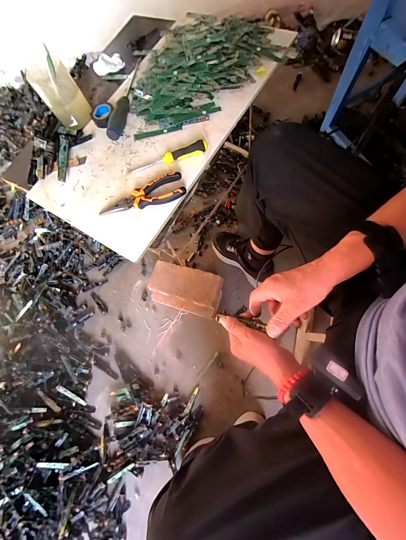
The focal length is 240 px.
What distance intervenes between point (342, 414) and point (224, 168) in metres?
0.848

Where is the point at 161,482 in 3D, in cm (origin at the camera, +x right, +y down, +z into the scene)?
(-10.8, 55.7, 63.5)

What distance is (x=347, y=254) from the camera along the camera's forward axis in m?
0.314

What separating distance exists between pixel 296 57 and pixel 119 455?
4.795ft

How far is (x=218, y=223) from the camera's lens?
885 millimetres

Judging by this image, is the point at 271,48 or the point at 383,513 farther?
the point at 271,48

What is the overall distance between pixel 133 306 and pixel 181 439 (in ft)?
1.394

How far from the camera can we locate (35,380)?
2.409 feet

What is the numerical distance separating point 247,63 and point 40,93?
0.401 metres

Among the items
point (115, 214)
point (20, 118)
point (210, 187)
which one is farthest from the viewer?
point (20, 118)

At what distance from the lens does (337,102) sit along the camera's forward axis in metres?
0.673

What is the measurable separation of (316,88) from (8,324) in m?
1.354

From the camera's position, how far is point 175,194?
1.371 ft

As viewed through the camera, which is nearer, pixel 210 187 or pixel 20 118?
pixel 210 187

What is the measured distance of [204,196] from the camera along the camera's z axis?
92.3 centimetres

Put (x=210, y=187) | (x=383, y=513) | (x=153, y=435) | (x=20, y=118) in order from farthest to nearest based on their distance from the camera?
(x=20, y=118), (x=210, y=187), (x=153, y=435), (x=383, y=513)

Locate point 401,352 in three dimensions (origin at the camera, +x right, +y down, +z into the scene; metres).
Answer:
(0.207, 0.086, 0.252)

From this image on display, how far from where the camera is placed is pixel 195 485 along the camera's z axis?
0.279 m

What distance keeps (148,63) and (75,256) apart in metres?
0.655

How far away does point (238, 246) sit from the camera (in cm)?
75.0

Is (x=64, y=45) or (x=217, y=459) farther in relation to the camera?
(x=64, y=45)

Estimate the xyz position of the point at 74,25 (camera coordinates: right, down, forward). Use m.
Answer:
(-0.514, -0.983, 0.972)

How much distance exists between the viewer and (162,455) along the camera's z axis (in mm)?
668
